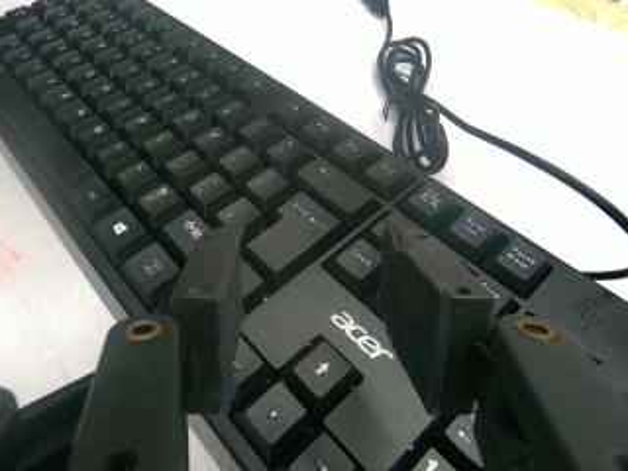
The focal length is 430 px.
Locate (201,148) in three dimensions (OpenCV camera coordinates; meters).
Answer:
(-0.050, -0.039, 0.186)

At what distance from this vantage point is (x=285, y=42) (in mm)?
288

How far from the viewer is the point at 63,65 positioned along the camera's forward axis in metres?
0.225

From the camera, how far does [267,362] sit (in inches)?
5.27

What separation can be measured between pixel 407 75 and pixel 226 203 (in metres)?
0.158

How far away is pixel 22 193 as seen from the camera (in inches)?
7.60

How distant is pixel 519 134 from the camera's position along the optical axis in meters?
0.242

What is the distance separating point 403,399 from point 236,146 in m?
0.123

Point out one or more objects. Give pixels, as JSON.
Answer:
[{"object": "cable", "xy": [418, 108]}]

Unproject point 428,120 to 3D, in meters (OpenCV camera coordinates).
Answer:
(0.054, -0.054, 0.208)

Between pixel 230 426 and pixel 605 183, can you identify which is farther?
pixel 605 183

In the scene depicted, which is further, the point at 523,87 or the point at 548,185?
the point at 523,87

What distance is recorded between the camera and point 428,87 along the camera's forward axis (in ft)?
0.873

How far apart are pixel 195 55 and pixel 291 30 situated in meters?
0.092

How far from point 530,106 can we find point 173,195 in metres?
0.211

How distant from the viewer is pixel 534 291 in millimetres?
153

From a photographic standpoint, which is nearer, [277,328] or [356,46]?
[277,328]

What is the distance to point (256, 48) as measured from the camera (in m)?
0.282
